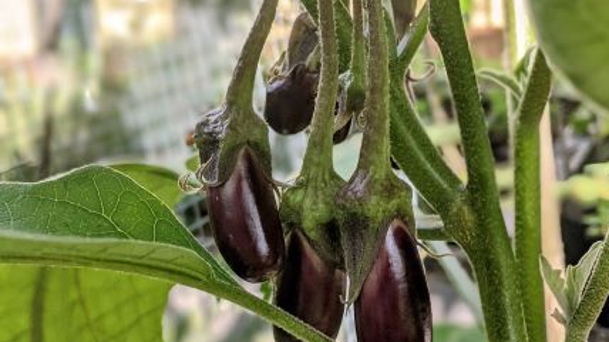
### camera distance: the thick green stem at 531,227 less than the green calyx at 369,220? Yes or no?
No

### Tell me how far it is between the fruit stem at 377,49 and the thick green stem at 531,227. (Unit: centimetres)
It comes to 8.7 cm.

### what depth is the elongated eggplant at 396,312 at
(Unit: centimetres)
33.7 cm or so.

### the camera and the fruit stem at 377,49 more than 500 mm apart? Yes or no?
No

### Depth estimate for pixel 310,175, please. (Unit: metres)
Depth: 0.348 m.

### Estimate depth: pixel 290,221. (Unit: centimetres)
Close to 35.2 cm.

